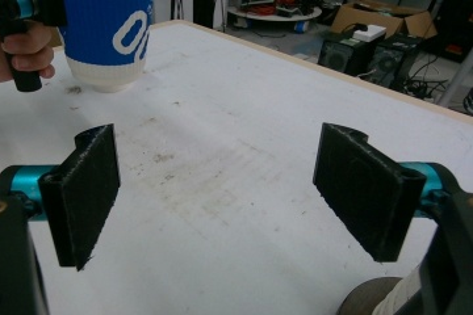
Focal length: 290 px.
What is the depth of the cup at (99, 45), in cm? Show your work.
Actual size ≈ 5.7 cm
Edge pixels: (63, 45), (146, 45)
Apparent size = 146 - 63 = 83 px
Depth = focal length × actual size / apparent size = 290 × 5.7 / 83 = 19.9 cm
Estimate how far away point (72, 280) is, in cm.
20.1
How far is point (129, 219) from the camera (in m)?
0.241
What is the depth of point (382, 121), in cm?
35.8
